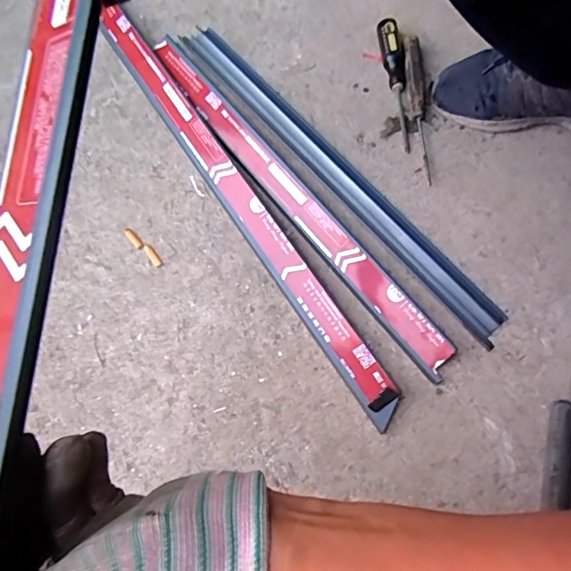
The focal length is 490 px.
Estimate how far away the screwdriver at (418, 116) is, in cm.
67.6
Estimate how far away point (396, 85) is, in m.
0.672
